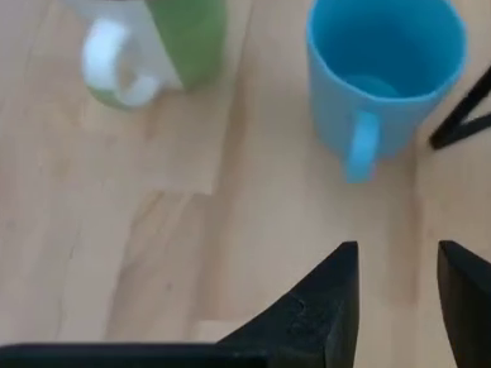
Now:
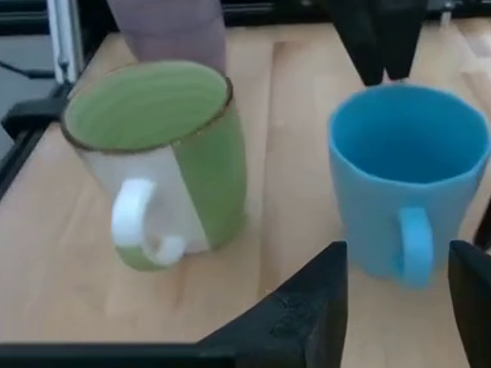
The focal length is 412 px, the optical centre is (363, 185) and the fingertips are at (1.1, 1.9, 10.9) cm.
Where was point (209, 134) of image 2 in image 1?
out of view
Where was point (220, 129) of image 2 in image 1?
out of view
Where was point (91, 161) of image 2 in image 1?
out of view
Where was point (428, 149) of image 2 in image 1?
[405, 49]
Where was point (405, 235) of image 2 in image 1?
[356, 135]
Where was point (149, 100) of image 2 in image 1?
out of view
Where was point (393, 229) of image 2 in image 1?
[348, 123]
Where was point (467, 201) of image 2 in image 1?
[424, 114]
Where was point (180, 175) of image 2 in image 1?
[154, 26]
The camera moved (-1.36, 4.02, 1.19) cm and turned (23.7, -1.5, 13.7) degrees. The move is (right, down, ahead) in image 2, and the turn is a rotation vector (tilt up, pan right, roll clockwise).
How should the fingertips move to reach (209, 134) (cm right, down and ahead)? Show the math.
In image 1: out of view, so can't triangulate
Depth by eye ≈ 21.1 cm
Right of the camera = (x − centre x) × depth / focal length = (209 − 363) × 21.1 / 412 = -7.9 cm
Down from the camera = (y − centre y) × depth / focal length = (134 − 185) × 21.1 / 412 = -2.6 cm
Offset = (right, down, depth) − fingertips = (-7.9, -2.6, 21.1) − (1.1, 1.9, 10.9) = (-9.0, -4.5, 10.2) cm
If I closed now, would that point be between the fingertips? no
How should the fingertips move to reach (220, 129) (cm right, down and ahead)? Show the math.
In image 1: out of view, so can't triangulate
Depth by eye ≈ 21.7 cm
Right of the camera = (x − centre x) × depth / focal length = (220 − 363) × 21.7 / 412 = -7.5 cm
Down from the camera = (y − centre y) × depth / focal length = (129 − 185) × 21.7 / 412 = -2.9 cm
Offset = (right, down, depth) − fingertips = (-7.5, -2.9, 21.7) − (1.1, 1.9, 10.9) = (-8.6, -4.8, 10.8) cm
If I closed now, would that point be between the fingertips? no
